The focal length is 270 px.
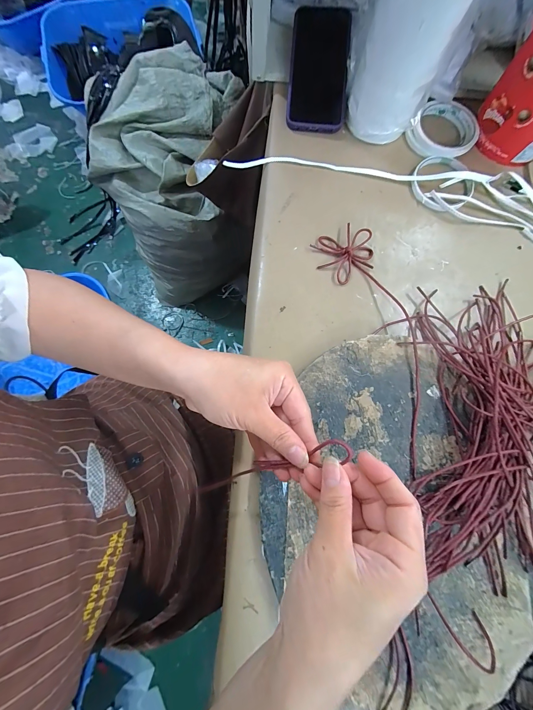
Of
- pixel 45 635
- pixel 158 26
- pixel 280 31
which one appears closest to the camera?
pixel 45 635

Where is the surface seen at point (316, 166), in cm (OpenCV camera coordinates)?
(6.8, -25.5, 37.0)

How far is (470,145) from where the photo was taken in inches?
14.33

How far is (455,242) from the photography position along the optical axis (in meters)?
0.36

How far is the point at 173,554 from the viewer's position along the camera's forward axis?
32.8 centimetres

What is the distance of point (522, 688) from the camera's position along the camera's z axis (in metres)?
0.26

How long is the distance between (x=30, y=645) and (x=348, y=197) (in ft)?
1.61

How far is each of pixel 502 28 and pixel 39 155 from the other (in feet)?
4.62

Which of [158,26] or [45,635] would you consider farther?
[158,26]

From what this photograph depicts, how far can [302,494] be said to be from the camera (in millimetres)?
278

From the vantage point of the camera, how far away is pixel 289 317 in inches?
13.02

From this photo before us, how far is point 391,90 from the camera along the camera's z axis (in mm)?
318

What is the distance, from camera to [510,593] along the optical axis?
263 mm

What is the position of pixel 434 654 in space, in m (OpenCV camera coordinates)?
(0.155, 0.277, 0.252)

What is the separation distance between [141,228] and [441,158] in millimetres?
675

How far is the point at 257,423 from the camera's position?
19.8 centimetres

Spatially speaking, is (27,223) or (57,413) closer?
(57,413)

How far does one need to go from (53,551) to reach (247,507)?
0.16m

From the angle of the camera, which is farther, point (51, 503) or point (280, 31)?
point (280, 31)

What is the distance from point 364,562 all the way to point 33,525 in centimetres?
21.1

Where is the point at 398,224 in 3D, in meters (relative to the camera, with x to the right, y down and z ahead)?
(0.173, -0.170, 0.357)

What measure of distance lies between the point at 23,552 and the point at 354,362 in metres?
0.31

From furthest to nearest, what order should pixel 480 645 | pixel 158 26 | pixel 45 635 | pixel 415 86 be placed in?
pixel 158 26, pixel 415 86, pixel 480 645, pixel 45 635
